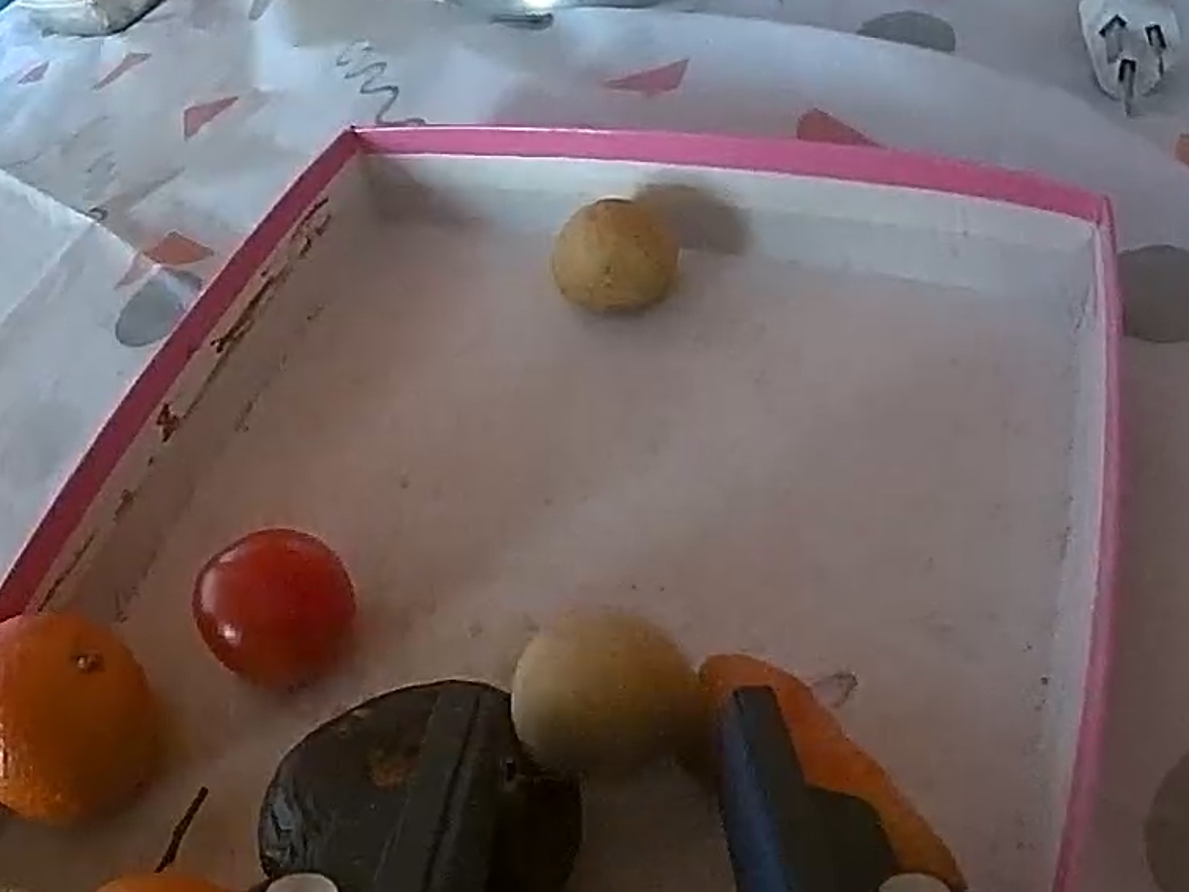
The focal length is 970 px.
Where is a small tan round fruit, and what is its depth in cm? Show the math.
Position in the image: (612, 261)
Endpoints: (552, 255), (678, 255)
Size in pixels = 678 - 552 = 126 px
Physical size ≈ 2.7 cm
Distance = focal length * physical size / size in pixels = 970 * 2.7 / 126 = 20.8 cm
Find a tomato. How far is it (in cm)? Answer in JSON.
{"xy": [272, 603], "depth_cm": 15.9}
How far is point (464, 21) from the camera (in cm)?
32.8
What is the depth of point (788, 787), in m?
0.097
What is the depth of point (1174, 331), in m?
0.183
